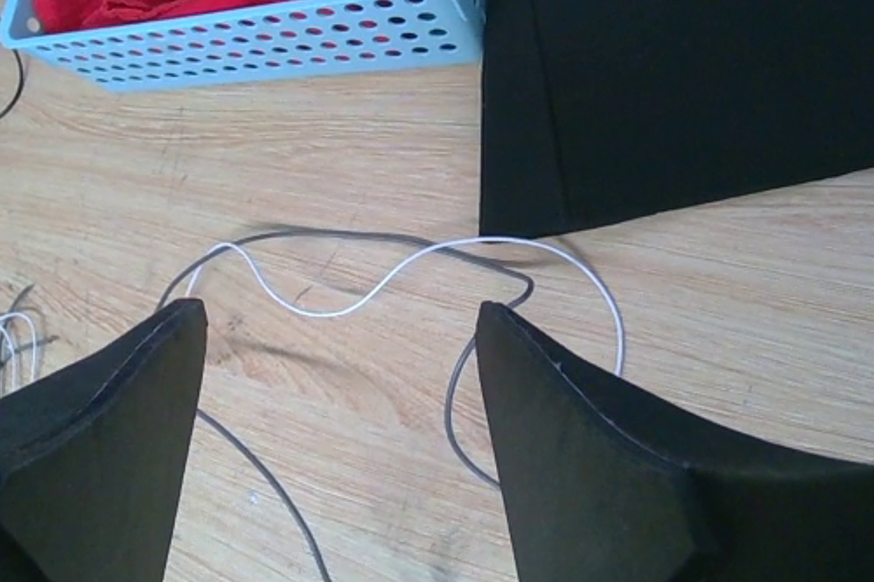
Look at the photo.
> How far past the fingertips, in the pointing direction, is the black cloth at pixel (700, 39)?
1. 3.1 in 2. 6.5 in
2
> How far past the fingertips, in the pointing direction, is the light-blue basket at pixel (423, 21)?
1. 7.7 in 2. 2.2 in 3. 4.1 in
1
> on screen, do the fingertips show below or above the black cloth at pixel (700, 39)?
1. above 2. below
2
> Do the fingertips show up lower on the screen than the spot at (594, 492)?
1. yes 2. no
2
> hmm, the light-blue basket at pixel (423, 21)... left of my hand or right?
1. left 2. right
2
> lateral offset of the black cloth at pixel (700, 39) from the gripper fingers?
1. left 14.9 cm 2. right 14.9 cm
2
